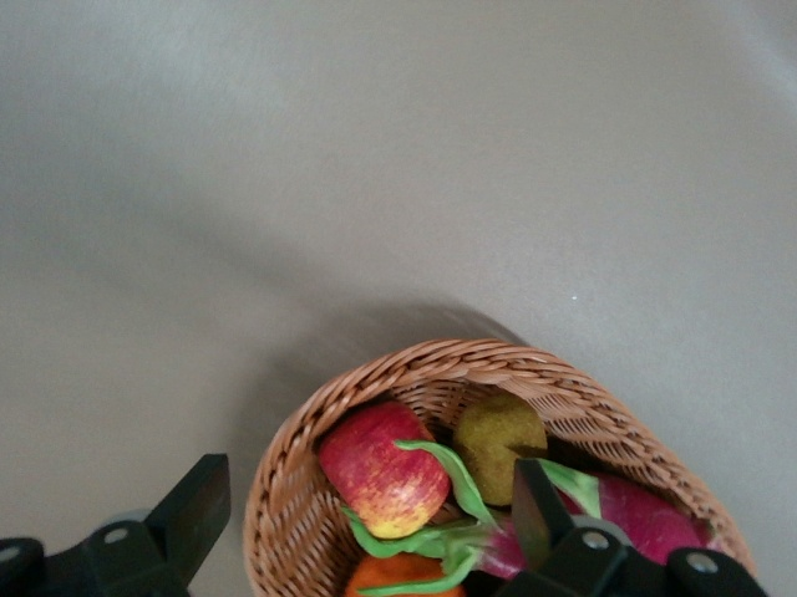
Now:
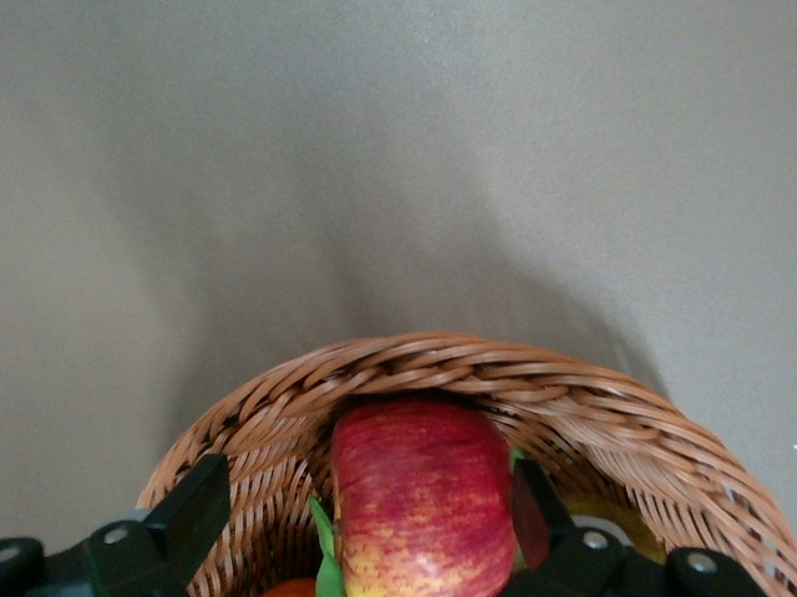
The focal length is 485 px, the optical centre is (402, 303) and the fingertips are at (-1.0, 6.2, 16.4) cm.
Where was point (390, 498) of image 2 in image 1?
[356, 473]
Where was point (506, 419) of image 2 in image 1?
[412, 392]
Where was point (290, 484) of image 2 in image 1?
[329, 510]
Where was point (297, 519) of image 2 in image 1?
[346, 527]
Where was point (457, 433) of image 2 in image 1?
[373, 422]
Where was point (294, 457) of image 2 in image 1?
[319, 493]
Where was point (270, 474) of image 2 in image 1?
[311, 511]
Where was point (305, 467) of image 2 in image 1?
[330, 494]
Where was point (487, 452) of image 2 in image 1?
[392, 420]
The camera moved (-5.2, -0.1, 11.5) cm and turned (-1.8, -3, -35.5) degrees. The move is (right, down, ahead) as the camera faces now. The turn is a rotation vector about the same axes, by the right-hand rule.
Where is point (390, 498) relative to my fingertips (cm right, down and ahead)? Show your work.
Same point in image 1: (356, 473)
Lens distortion: small
Without the rotation = (356, 473) rotated by (1.8, 3, 35.5) degrees = (296, 406)
Disparity in x = 296 - 390 = -94 px
Pixels from centre = 296 - 402 = -106 px
Depth = (focal length × move right - pixels from centre × move ahead) / disparity = (485 × (-5.2) - (-106) × 11.5) / (-94) = (-2522 - (-1219)) / (-94) = -1303 / (-94) = 13.9 cm
Right of the camera = (x - centre x) × depth / focal length = (390 - 402) × 13.9 / 485 = -0.3 cm
Down from the camera = (y - centre y) × depth / focal length = (498 - 303) × 13.9 / 485 = 5.6 cm
From the fingertips = (right, down, depth) - fingertips = (-0.3, 5.6, 13.9) - (-1.0, 6.2, 16.4) = (0.7, -0.6, -2.5) cm
If I closed now, would that point be between the fingertips? maybe
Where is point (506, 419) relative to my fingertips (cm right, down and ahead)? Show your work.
Same point in image 1: (412, 392)
Lens distortion: small
Without the rotation = (412, 392) rotated by (1.8, 3, 35.5) degrees = (387, 374)
Disparity in x = 387 - 506 = -119 px
Pixels from centre = 387 - 402 = -15 px
Depth = (focal length × move right - pixels from centre × move ahead) / disparity = (485 × (-5.2) - (-15) × 11.5) / (-119) = (-2522 - (-172.5)) / (-119) = -2349.5 / (-119) = 19.7 cm
Right of the camera = (x - centre x) × depth / focal length = (506 - 402) × 19.7 / 485 = 4.2 cm
Down from the camera = (y - centre y) × depth / focal length = (419 - 303) × 19.7 / 485 = 4.7 cm
From the fingertips = (right, down, depth) - fingertips = (4.2, 4.7, 19.7) - (-1.0, 6.2, 16.4) = (5.2, -1.5, 3.3) cm
If I closed now, would that point be between the fingertips? no
